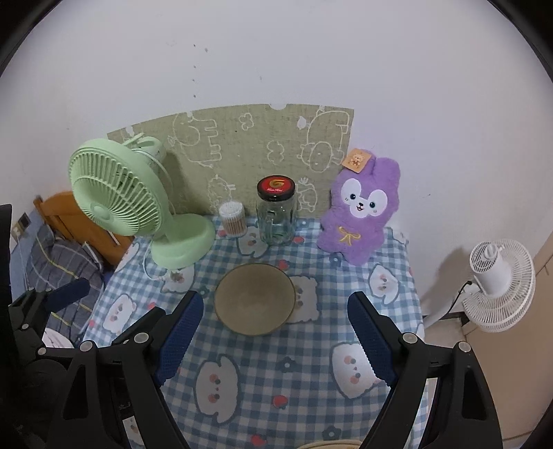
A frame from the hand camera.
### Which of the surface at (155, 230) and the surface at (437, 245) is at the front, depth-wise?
The surface at (155, 230).

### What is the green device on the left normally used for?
It is a fan, used to blow air and keep people cool.

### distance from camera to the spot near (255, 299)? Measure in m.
0.352 meters.

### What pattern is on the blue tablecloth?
Checks with white and red motifs

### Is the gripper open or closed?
Open

